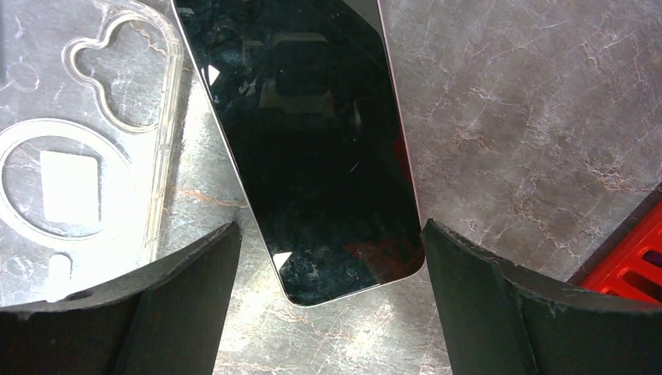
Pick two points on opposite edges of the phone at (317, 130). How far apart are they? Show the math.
True span ~ 7.1 cm
Edges: (234, 156), (396, 106)
Span in pixels = sqrt((396 - 234)**2 + (156 - 106)**2) = 170 px
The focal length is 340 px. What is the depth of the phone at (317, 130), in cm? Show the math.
Distance = focal length * true span / span in pixels = 340 * 7.1 / 170 = 14.2 cm
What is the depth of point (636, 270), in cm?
15.8
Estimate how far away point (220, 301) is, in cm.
12.4
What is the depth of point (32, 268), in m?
0.14
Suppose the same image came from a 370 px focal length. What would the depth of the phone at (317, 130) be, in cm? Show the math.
Distance = focal length * true span / span in pixels = 370 * 7.1 / 170 = 15.5 cm
